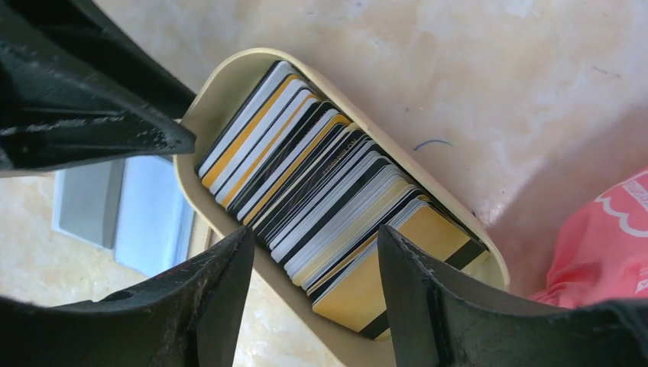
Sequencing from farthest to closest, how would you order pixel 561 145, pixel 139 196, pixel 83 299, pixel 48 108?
pixel 83 299 > pixel 139 196 > pixel 561 145 > pixel 48 108

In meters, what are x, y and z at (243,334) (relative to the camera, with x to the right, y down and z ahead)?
(-0.061, 0.111, 0.246)

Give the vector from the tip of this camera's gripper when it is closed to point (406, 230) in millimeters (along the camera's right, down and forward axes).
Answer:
(44, 2, 14)

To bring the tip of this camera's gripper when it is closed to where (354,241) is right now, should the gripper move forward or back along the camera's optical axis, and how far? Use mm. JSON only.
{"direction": "forward", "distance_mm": 21}

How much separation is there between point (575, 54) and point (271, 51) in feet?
0.50

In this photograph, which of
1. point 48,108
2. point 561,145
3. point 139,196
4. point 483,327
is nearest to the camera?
point 483,327

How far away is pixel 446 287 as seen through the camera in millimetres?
78

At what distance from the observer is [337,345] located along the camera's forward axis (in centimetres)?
17.4

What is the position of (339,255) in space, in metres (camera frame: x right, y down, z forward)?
(0.008, 0.036, 0.172)

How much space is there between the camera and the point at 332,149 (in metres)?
0.17

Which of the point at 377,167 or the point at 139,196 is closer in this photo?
the point at 377,167

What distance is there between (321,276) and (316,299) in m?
0.01

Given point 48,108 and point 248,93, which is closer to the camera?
point 48,108

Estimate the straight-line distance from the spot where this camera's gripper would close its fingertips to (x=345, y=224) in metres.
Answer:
0.03

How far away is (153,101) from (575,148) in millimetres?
227

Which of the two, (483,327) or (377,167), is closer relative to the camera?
(483,327)

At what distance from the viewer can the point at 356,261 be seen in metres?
0.17

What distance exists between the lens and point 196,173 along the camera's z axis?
198mm

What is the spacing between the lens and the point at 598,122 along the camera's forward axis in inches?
6.29

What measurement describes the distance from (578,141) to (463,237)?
7.7cm

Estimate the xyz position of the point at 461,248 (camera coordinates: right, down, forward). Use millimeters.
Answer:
(66, 30, 159)

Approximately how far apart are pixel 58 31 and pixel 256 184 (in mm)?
117

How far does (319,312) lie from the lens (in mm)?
179

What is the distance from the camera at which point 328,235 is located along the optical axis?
173 mm

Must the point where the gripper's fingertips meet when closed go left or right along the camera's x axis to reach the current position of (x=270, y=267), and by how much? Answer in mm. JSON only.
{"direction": "left", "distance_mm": 26}

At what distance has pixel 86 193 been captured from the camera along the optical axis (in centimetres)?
26.2
